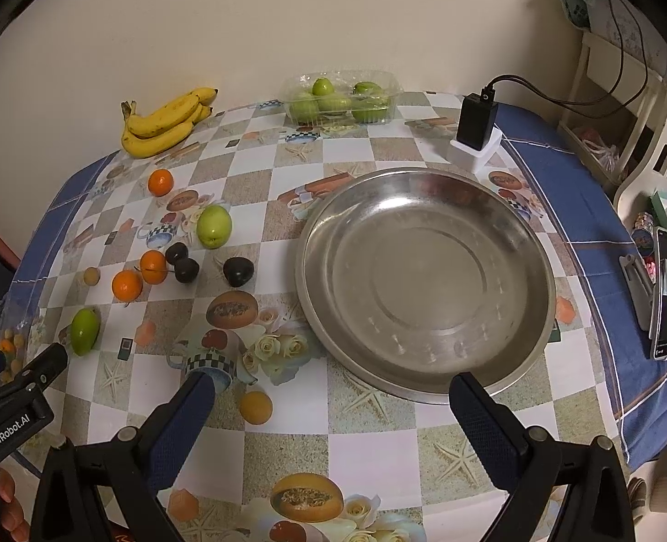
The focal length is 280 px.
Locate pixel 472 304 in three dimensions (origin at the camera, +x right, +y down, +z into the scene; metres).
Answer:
(0.126, 0.028, 0.231)

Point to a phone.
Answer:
(665, 295)

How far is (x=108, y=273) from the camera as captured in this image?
29.2cm

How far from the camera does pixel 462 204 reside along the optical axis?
279 mm

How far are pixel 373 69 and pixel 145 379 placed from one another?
0.609 m

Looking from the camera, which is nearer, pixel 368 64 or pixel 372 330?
pixel 372 330

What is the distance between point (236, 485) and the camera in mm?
159

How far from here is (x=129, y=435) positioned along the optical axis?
5.6 centimetres

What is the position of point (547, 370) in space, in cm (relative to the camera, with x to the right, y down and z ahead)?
(19.5, 8.4, 18.7)

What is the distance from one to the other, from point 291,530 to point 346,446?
0.080m

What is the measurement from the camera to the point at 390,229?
280 mm

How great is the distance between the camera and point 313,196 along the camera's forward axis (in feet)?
1.035

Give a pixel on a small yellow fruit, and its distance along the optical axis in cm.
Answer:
[256, 408], 18.3 cm

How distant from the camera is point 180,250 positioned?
0.270 m

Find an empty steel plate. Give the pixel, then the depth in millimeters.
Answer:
(425, 282), 246 millimeters

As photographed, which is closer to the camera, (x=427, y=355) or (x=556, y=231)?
(x=427, y=355)

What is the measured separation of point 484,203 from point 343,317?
0.634 ft

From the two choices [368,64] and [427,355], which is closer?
[427,355]

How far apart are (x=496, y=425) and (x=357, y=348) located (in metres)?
0.148

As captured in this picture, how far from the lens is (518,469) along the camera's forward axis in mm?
50
